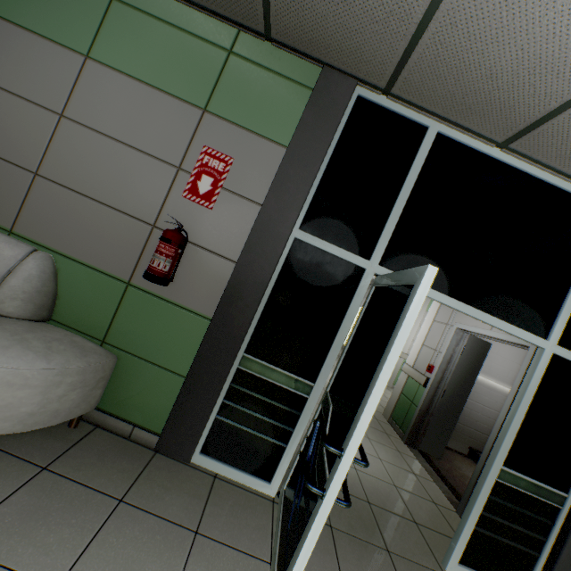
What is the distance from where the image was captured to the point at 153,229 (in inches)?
89.0

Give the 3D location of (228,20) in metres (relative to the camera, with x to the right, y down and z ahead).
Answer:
(-0.44, -2.06, 2.22)

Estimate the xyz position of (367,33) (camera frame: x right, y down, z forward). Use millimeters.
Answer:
(522, -1611, 1825)

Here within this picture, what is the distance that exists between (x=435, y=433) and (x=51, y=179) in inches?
233

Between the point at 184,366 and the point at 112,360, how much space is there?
512mm

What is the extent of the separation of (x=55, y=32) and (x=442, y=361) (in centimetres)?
596

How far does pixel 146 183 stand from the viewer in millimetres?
2254

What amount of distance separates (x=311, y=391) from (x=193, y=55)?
2.82m

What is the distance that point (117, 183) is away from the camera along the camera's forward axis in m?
2.25

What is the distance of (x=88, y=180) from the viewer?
2246mm

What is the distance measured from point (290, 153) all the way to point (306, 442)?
2.26 meters

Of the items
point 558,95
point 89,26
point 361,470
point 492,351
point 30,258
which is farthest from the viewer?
point 492,351

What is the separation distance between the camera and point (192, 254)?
2268 mm

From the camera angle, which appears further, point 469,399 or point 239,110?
point 469,399

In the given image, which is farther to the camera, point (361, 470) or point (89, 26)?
point (361, 470)

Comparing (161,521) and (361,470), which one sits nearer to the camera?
(161,521)

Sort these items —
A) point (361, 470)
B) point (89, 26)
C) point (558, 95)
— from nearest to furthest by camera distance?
point (558, 95) → point (89, 26) → point (361, 470)

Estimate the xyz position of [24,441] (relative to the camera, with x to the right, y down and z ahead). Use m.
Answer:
(-1.69, 1.01, 1.85)

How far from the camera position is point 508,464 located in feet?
7.75

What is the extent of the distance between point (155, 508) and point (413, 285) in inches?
81.0

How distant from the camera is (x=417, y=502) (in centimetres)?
314

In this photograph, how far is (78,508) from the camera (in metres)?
1.60

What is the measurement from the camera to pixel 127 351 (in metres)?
2.27
